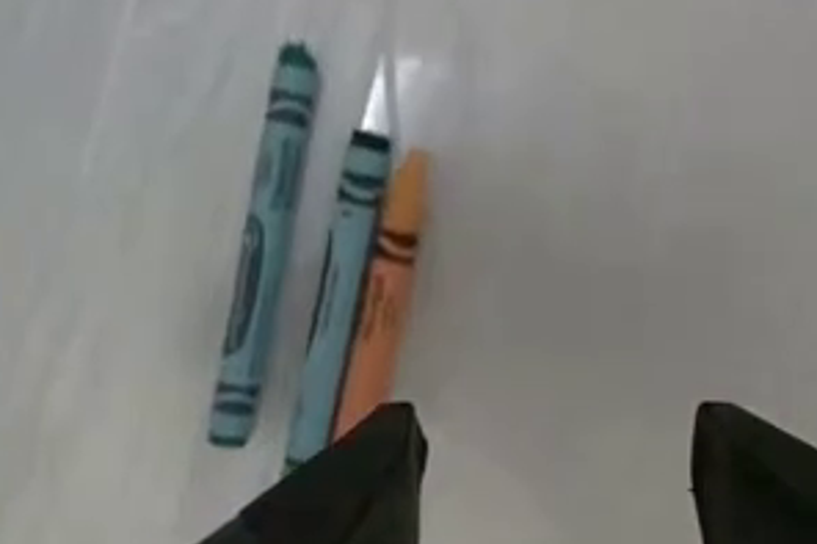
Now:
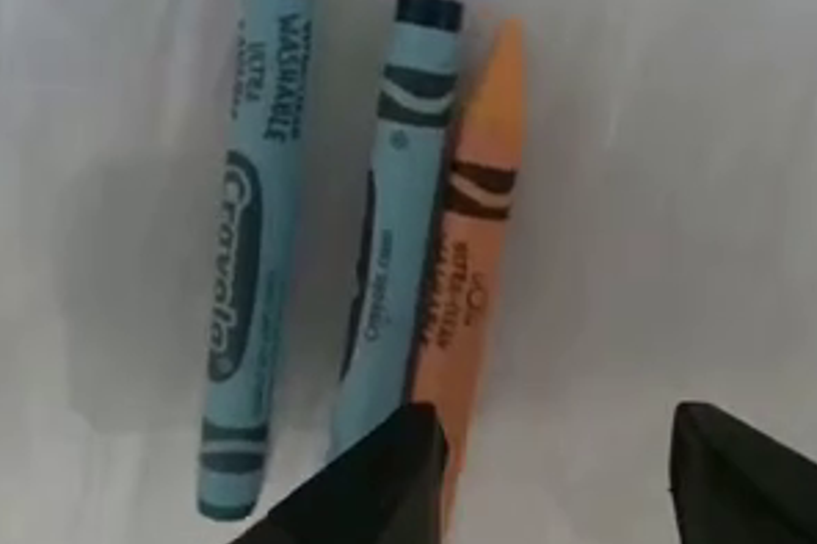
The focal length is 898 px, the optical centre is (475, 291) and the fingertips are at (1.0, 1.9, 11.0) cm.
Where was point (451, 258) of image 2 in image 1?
[373, 286]
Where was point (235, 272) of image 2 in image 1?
[244, 288]
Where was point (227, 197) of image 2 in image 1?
[245, 242]
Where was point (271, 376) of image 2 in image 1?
[264, 352]
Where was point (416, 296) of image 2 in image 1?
[353, 307]
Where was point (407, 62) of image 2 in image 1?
[356, 169]
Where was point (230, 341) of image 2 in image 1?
[236, 331]
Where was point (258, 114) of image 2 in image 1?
[266, 194]
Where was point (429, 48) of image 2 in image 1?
[369, 162]
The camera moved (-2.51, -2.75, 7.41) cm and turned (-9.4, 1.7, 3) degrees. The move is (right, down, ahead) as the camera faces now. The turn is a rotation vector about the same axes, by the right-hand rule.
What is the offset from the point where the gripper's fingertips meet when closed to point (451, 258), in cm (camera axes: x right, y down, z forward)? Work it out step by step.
Same point in image 1: (373, 286)
Lens distortion: small
Corrected for the turn = (373, 286) rotated by (9.4, -1.7, -3) degrees = (340, 143)
Shift in y = 143 − 258 = -115 px
Pixels from centre = 143 − 291 = -148 px
Depth = (focal length × move down − pixels from centre × move ahead) ÷ shift = (898 × (-2.75) − (-148) × 7.41) ÷ (-115) = (-2469.5 − (-1096.68)) ÷ (-115) = -1372.82 ÷ (-115) = 11.9 cm
Right of the camera = (x − centre x) × depth ÷ focal length = (451 − 475) × 11.9 ÷ 898 = -0.3 cm
Down from the camera = (y − centre y) × depth ÷ focal length = (258 − 291) × 11.9 ÷ 898 = -0.4 cm
From the fingertips = (right, down, depth) − fingertips = (-0.3, -0.4, 11.9) − (1.0, 1.9, 11.0) = (-1.3, -2.3, 0.9) cm
Between the fingers? no
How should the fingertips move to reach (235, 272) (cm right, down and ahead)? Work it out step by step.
Same point in image 1: (244, 288)
Lens distortion: small
Corrected for the turn = (244, 288) rotated by (9.4, -1.7, -3) degrees = (208, 152)
Shift in y = 152 − 272 = -120 px
Pixels from centre = 152 − 291 = -139 px
Depth = (focal length × move down − pixels from centre × move ahead) ÷ shift = (898 × (-2.75) − (-139) × 7.41) ÷ (-120) = (-2469.5 − (-1029.99)) ÷ (-120) = -1439.51 ÷ (-120) = 12.0 cm
Right of the camera = (x − centre x) × depth ÷ focal length = (235 − 475) × 12.0 ÷ 898 = -3.2 cm
Down from the camera = (y − centre y) × depth ÷ focal length = (272 − 291) × 12.0 ÷ 898 = -0.3 cm
From the fingertips = (right, down, depth) − fingertips = (-3.2, -0.3, 12.0) − (1.0, 1.9, 11.0) = (-4.2, -2.2, 1.0) cm
Between the fingers? no
